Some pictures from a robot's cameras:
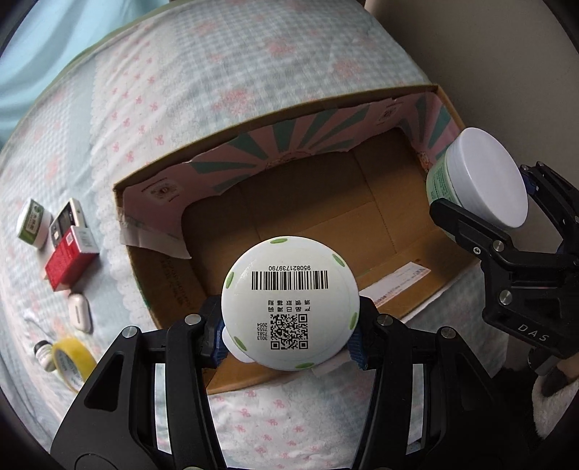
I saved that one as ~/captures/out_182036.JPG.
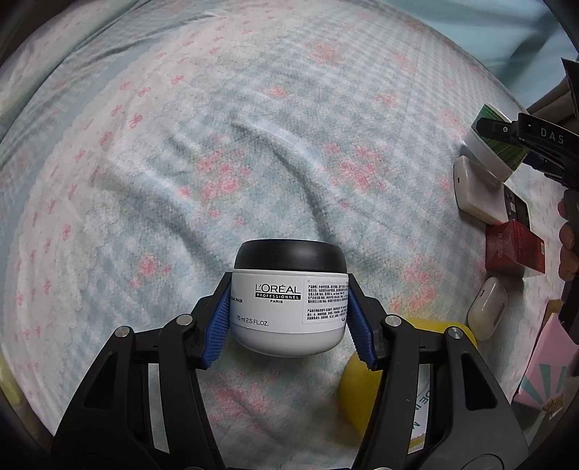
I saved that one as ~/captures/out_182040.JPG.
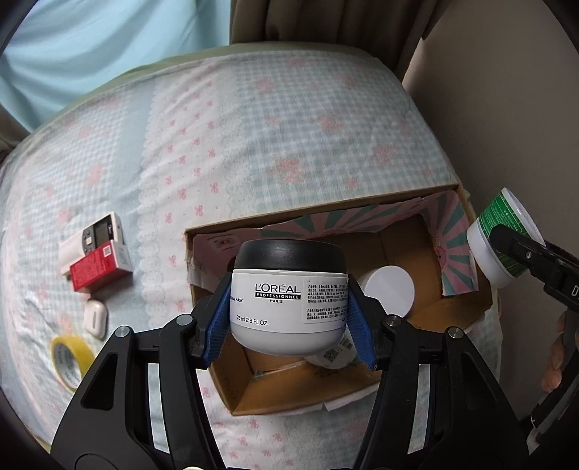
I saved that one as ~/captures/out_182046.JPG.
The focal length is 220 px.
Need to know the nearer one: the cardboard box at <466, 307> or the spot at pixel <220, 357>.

the spot at pixel <220, 357>

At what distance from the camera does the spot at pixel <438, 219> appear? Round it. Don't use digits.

twenty-seven centimetres

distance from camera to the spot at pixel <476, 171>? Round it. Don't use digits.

forty-four centimetres

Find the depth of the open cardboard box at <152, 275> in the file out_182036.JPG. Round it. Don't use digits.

fourteen centimetres

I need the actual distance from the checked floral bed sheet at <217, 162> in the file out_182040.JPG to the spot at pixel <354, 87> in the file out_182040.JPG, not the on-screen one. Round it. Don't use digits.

fifteen centimetres

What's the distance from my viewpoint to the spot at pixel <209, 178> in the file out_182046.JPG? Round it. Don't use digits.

thirty centimetres

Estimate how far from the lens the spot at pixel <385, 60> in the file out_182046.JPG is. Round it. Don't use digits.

fifty-four centimetres

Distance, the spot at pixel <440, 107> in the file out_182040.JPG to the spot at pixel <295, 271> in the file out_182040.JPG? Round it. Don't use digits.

twenty-six centimetres

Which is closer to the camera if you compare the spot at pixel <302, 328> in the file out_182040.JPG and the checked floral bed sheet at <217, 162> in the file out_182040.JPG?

the spot at pixel <302, 328> in the file out_182040.JPG

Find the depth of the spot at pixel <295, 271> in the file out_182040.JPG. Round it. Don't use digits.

eight centimetres

